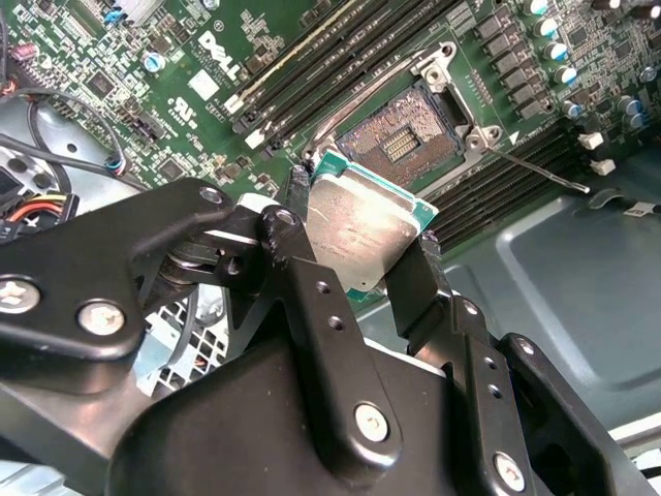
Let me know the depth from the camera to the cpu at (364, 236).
Approx. 14.8 centimetres.

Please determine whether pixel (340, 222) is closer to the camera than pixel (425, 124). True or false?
True.

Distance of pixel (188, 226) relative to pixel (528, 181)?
Approx. 22.5 centimetres.

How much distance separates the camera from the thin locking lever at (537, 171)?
Approx. 24.9 centimetres.

